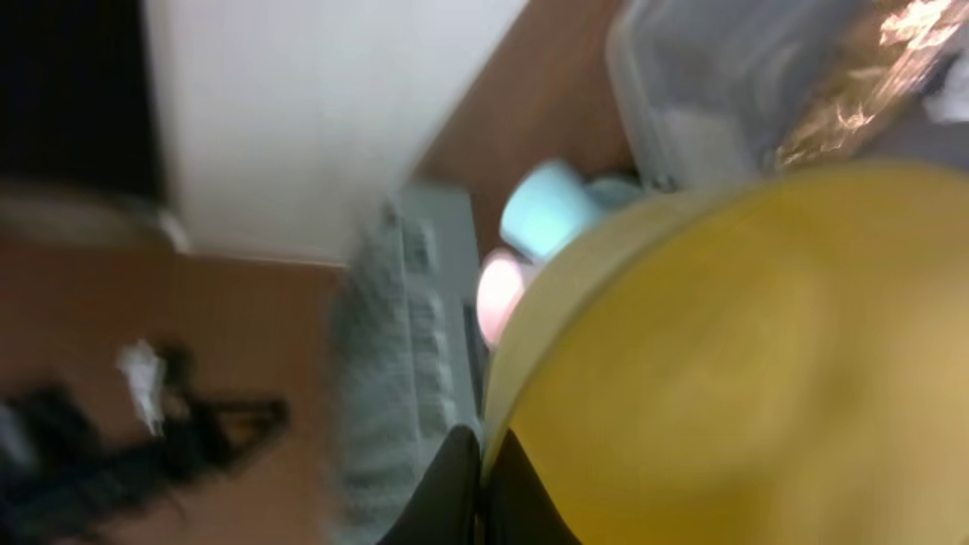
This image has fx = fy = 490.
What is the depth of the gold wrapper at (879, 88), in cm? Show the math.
Actual size: about 3.7 cm
Edge pixels: (838, 60), (903, 105)
Apparent size = sqrt((903 - 838)^2 + (105 - 60)^2) = 79 px
Distance from the camera = focal length * actual size / apparent size = 490 * 3.7 / 79 = 22.9 cm
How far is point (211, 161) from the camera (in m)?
0.787
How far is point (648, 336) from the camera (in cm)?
12.4
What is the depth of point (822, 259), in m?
0.113
